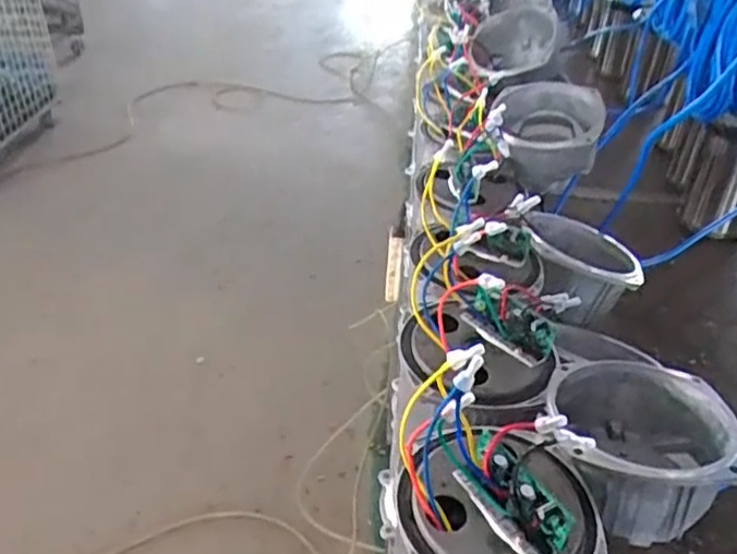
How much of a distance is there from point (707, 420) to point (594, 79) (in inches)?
70.59

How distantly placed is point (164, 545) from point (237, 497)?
8.17 inches

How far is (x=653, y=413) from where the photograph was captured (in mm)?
585

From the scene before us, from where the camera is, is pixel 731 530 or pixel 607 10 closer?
pixel 731 530

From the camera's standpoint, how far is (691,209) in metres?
1.243

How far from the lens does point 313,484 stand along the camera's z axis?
1.698m

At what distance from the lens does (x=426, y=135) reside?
954 millimetres

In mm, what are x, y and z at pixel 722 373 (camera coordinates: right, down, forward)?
(473, 129, 914)

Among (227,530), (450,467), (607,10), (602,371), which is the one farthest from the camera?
(607,10)

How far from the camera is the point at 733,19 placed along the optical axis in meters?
0.917

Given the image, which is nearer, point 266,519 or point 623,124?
point 623,124

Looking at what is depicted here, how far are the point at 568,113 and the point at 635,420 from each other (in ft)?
1.523

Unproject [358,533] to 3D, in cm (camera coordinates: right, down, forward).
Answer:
(-2.4, 59.2, 157.6)

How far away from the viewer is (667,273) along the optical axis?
1.180m

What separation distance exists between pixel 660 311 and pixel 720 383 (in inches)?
7.36

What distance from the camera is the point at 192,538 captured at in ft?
5.244

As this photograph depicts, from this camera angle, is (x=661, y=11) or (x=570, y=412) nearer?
(x=570, y=412)

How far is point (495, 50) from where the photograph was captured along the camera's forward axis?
42.18 inches

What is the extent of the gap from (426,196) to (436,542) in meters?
0.381

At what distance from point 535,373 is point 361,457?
1.258m

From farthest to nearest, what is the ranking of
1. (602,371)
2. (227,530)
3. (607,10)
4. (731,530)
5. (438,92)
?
(607,10), (227,530), (438,92), (731,530), (602,371)

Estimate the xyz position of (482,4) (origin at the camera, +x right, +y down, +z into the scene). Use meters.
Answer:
(0.227, -0.542, 1.361)

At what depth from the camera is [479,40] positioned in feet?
3.467
